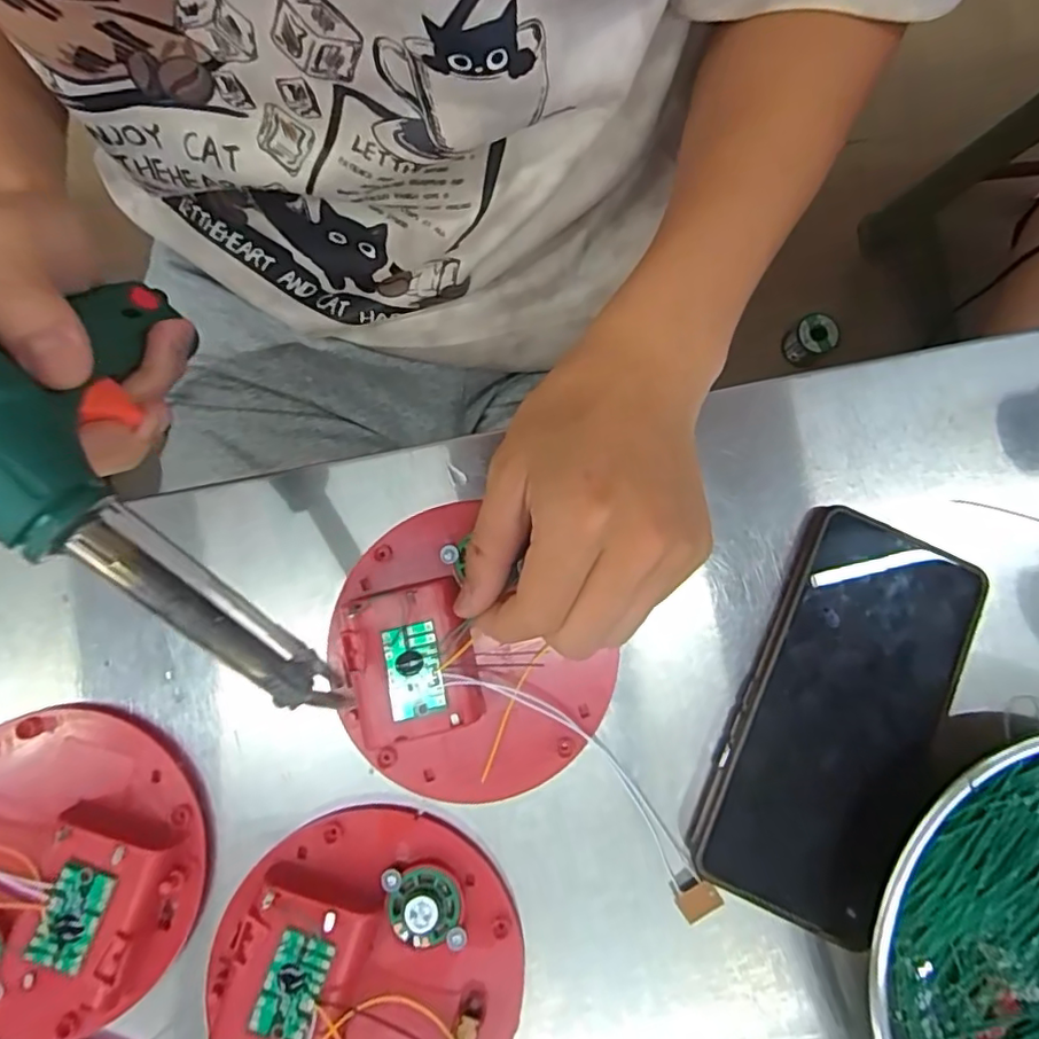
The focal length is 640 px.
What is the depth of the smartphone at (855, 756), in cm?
27.2
